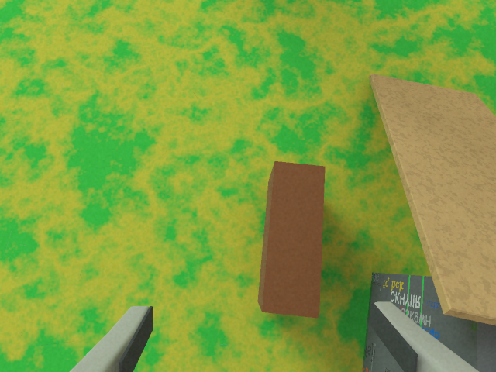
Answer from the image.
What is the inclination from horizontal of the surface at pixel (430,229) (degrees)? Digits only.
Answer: 32
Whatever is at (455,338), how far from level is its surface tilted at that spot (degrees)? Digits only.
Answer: 90
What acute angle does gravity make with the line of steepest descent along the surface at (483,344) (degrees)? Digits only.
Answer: 90
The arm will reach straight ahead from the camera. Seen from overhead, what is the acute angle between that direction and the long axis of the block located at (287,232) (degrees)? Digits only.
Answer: 2
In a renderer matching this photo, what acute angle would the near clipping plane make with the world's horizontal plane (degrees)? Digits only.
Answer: 15
